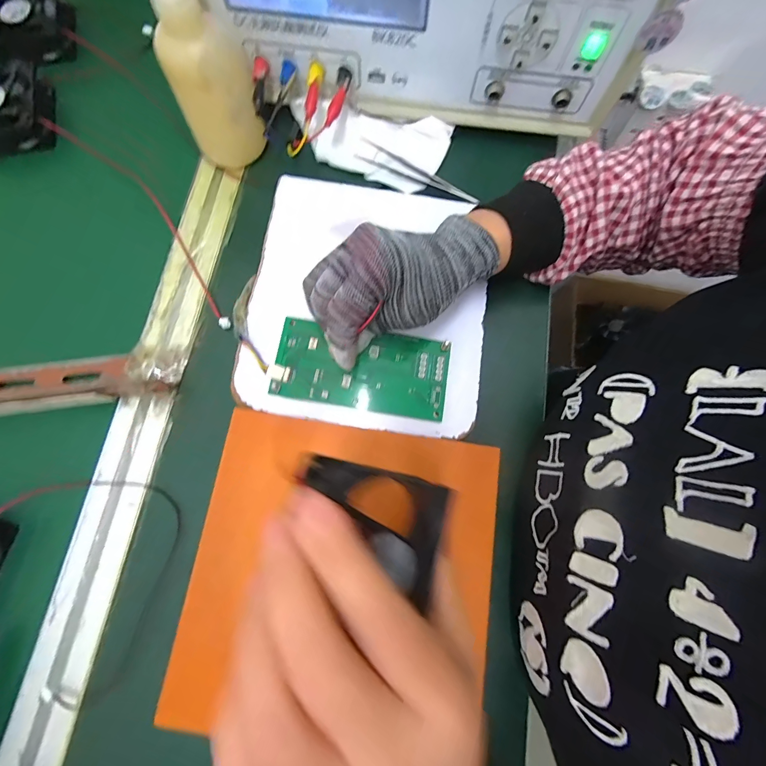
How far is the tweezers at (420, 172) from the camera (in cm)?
33.3
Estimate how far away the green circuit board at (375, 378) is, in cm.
28.2
